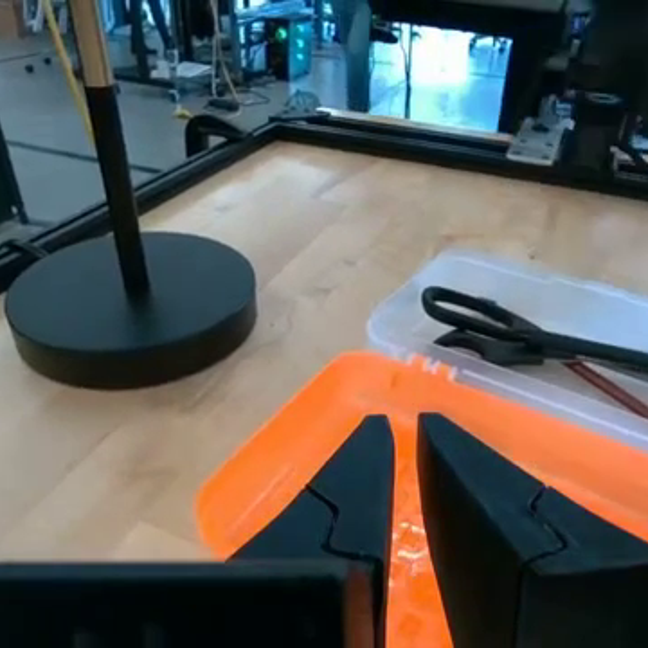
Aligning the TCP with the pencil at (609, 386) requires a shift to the right.
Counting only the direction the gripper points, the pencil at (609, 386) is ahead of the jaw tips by 21.1 cm.
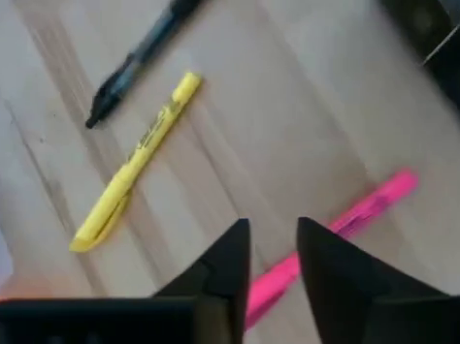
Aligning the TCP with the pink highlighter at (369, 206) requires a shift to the right.
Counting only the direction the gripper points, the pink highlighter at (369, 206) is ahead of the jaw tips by 4.0 cm.
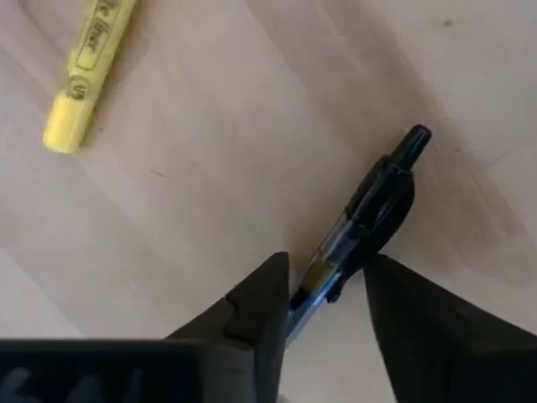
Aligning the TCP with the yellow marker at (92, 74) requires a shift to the left.
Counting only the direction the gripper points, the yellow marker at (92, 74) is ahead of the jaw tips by 0.8 cm.
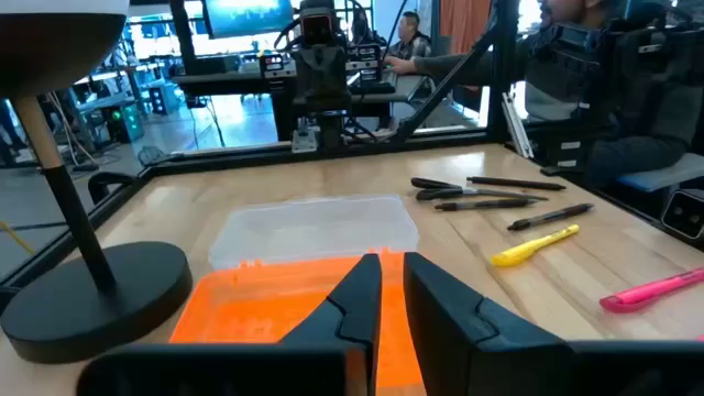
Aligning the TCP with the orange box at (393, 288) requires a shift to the right.
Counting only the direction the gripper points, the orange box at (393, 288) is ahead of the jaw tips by 20.3 cm.
